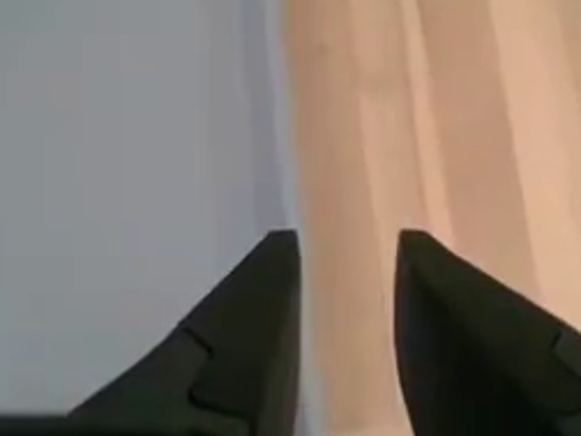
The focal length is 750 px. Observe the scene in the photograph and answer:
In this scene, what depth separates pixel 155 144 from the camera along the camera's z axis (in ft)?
1.321

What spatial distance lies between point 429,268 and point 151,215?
1.030ft

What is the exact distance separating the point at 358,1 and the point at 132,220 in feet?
0.615

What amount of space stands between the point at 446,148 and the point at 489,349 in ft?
1.242

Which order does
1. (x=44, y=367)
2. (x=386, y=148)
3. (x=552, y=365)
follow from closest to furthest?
(x=552, y=365)
(x=44, y=367)
(x=386, y=148)

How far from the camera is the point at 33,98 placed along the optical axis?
39.2 cm

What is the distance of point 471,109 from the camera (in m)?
0.449

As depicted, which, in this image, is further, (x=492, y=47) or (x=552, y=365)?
(x=492, y=47)

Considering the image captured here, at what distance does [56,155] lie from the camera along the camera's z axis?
0.390 metres

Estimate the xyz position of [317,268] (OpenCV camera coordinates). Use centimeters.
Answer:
(1.4, 2.7, 41.5)

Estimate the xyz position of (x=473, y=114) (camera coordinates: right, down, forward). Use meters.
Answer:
(0.109, -0.063, 0.449)

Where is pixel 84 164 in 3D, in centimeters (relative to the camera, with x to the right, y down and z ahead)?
(-11.0, -2.9, 39.3)

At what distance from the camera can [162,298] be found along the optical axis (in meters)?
0.393

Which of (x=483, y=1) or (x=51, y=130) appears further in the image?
(x=483, y=1)

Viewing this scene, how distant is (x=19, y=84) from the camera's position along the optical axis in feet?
1.282

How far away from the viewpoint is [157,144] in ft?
1.322

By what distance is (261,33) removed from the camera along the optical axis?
1.353 feet

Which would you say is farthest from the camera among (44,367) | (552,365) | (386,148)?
(386,148)

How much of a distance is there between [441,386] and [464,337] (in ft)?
0.034

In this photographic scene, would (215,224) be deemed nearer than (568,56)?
Yes

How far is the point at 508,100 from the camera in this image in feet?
1.494
